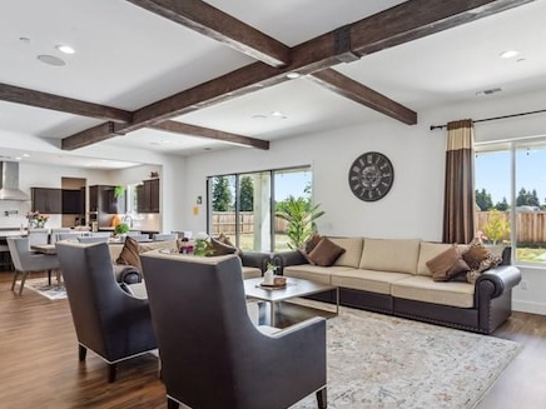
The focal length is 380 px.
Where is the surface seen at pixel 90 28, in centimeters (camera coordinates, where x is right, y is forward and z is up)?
(-148, 318, 144)

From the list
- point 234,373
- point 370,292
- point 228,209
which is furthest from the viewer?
point 228,209

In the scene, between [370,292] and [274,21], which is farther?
[370,292]

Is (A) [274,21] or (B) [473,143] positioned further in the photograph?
(B) [473,143]

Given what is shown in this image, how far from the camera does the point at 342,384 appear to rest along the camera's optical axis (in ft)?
9.07

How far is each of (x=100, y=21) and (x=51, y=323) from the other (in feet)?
11.2

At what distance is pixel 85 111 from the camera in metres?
5.34

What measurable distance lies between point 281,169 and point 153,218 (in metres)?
4.47

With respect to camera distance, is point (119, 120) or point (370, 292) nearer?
point (370, 292)

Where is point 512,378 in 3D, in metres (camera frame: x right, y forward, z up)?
(1.87, 2.81, -1.35)

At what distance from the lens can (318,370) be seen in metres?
2.33

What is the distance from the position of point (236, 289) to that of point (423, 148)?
461 centimetres

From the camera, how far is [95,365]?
3.26 metres

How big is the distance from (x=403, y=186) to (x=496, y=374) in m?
3.33

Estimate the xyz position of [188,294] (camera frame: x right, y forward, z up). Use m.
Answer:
(-0.43, 1.94, -0.46)

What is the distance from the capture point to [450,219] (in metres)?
5.05

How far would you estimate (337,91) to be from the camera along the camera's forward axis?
4.14 m

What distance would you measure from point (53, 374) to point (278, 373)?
2104 mm

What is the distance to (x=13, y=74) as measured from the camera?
4300 millimetres

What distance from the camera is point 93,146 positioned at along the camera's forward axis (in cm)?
828

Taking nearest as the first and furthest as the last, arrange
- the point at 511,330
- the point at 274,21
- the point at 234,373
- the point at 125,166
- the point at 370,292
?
the point at 234,373 → the point at 274,21 → the point at 511,330 → the point at 370,292 → the point at 125,166

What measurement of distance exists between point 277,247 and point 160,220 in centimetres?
348

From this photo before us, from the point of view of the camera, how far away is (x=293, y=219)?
6.71m
